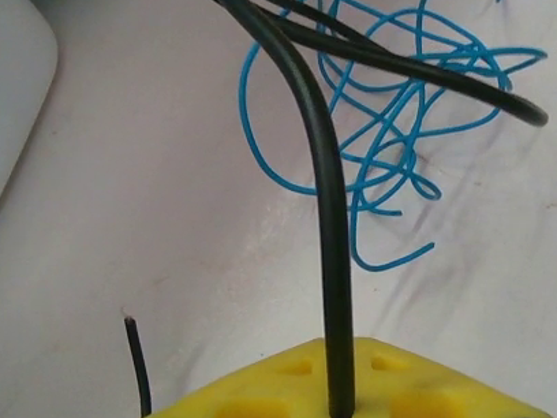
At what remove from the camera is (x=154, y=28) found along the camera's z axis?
0.260 m

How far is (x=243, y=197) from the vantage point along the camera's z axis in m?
0.208

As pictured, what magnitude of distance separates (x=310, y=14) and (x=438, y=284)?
0.125 m

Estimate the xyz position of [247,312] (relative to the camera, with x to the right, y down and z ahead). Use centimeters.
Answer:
(-1.0, 3.5, 19.0)

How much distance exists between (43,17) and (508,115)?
21.6cm

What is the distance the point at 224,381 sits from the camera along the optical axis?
79 mm

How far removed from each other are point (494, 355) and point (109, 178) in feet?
0.536

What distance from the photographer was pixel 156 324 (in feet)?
0.652

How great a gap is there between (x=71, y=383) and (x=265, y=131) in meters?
0.115

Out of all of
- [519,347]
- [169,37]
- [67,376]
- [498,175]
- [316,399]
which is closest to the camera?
[316,399]

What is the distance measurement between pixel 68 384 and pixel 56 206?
7.3 cm

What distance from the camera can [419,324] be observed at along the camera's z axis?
17.1cm

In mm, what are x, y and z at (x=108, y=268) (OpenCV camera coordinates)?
(-64, 22, 214)

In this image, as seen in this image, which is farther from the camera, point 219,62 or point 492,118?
point 219,62

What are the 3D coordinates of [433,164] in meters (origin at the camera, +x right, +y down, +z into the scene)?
(0.056, -0.016, 0.189)

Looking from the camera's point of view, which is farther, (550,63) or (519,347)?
(550,63)

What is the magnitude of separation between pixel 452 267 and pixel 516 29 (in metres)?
0.101

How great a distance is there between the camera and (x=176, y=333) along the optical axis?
0.640ft

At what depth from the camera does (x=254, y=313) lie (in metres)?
0.189

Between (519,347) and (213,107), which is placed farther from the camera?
(213,107)

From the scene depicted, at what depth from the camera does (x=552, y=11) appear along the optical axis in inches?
7.81

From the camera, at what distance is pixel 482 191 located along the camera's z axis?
7.09 inches

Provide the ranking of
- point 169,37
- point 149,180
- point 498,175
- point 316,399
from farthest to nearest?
1. point 169,37
2. point 149,180
3. point 498,175
4. point 316,399
